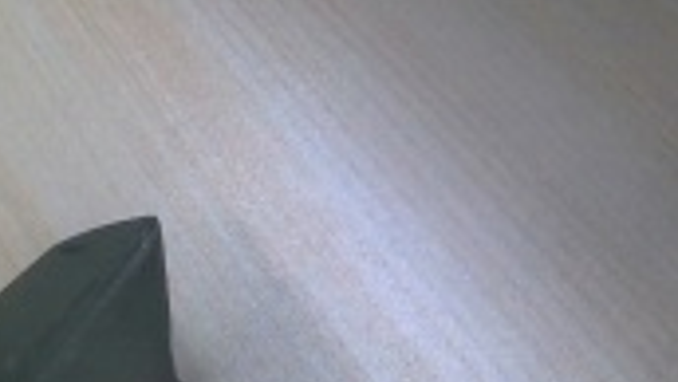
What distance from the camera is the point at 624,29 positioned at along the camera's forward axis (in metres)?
0.125

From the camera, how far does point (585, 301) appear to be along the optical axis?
10.4 cm

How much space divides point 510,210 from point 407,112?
0.021m

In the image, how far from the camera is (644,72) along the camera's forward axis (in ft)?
0.395

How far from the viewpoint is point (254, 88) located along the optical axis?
0.126 metres

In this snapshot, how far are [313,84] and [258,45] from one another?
0.011 metres

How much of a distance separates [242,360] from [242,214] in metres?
0.020

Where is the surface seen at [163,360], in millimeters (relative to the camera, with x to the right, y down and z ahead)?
(-18, 18, 91)

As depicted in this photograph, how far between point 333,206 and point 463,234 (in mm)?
18

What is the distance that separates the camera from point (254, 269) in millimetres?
112

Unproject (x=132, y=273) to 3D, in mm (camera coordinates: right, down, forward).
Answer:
(-19, 8, 80)

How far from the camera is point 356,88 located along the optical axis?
0.124 meters

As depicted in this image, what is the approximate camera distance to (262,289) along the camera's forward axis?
110 mm

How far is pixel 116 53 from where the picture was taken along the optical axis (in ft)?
0.435

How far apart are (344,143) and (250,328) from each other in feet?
0.096

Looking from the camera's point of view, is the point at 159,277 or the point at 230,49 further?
the point at 230,49

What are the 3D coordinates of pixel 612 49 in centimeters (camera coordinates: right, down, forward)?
(4.0, -2.1, 12.3)

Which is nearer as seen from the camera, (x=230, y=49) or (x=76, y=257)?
(x=76, y=257)

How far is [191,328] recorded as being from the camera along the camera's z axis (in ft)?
0.357

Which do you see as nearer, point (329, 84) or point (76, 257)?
point (76, 257)

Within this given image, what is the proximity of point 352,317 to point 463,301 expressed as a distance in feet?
0.046
